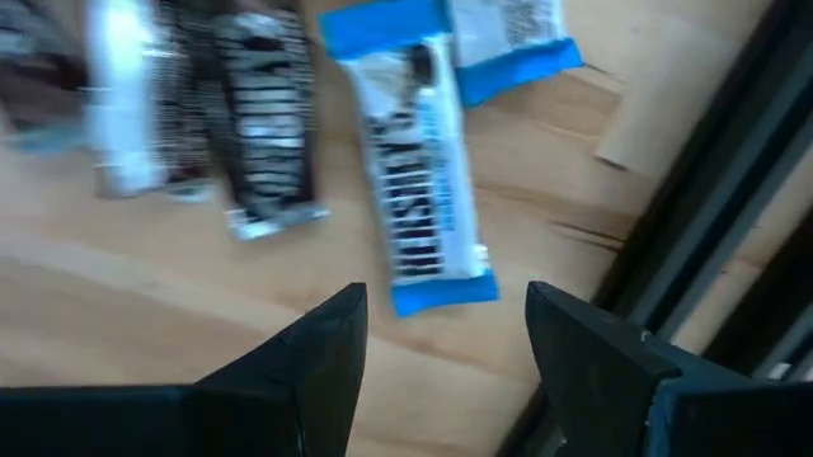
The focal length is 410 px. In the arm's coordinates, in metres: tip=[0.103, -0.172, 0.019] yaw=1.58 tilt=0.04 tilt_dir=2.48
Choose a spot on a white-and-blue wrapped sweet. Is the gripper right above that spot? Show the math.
White-and-blue wrapped sweet: at (419, 191)
Spot straight below the gripper: (446, 266)
Error right in the picture ≈ -0.009 m
Error up in the picture ≈ 0.024 m
Picture right, in the arm's axes = (cos(yaw), sin(yaw)) = (cos(1.58), sin(1.58)) = (-0.009, 1.000)
Picture up, in the arm's axes = (-sin(yaw), cos(yaw)) = (-1.000, -0.009)
Move = error right * picture right + error up * picture up = -0.009 * (-0.009, 1.000) + 0.024 * (-1.000, -0.009) = (-0.024, -0.009) m
Goal = tip + move = (0.103, -0.172) + (-0.024, -0.009) = (0.079, -0.181) m
Distance to move = sqrt((-0.024)^2 + (-0.009)^2) = 0.026 m
Lined up (within 0.02 m)? 0.026 >= 0.02, so no
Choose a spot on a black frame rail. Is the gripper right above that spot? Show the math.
Black frame rail: at (712, 241)
Spot straight below the gripper: (446, 266)
Error right in the picture ≈ 0.083 m
Error up in the picture ≈ 0.008 m
Picture right, in the arm's axes = (cos(yaw), sin(yaw)) = (cos(1.58), sin(1.58)) = (-0.009, 1.000)
Picture up, in the arm's axes = (-sin(yaw), cos(yaw)) = (-1.000, -0.009)
Move = error right * picture right + error up * picture up = 0.083 * (-0.009, 1.000) + 0.008 * (-1.000, -0.009) = (-0.009, 0.083) m
Goal = tip + move = (0.103, -0.172) + (-0.009, 0.083) = (0.094, -0.089) m
Distance to move = sqrt((-0.009)^2 + 0.083^2) = 0.083 m
Lined up (within 0.02 m)? 0.083 >= 0.02, so no
